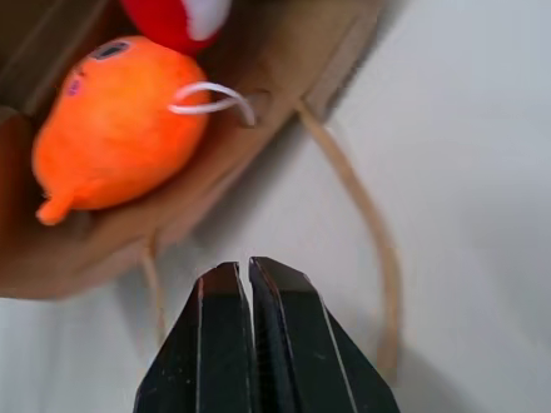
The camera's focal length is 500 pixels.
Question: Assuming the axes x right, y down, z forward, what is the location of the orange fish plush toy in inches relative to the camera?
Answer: (-1.3, -1.2, 6.6)

